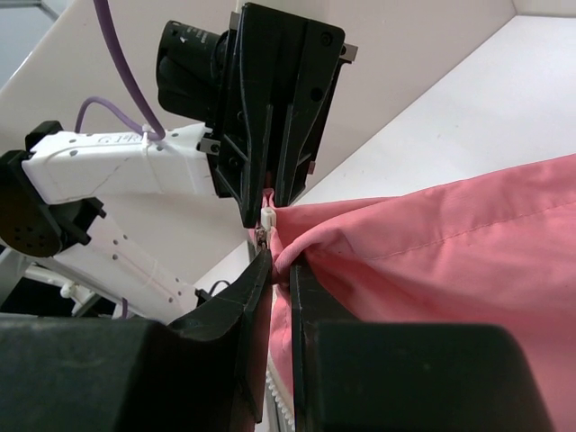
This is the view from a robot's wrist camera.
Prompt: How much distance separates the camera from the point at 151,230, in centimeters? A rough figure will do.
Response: It's 79 cm away.

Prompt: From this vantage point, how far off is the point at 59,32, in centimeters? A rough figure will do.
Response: It's about 57 cm away.

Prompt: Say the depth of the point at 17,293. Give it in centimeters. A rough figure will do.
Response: Approximately 132 cm.

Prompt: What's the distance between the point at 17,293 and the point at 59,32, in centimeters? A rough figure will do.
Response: That's roughly 116 cm.

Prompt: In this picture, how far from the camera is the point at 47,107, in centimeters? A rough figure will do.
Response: Maybe 62 cm.

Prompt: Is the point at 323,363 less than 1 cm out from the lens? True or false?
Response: false

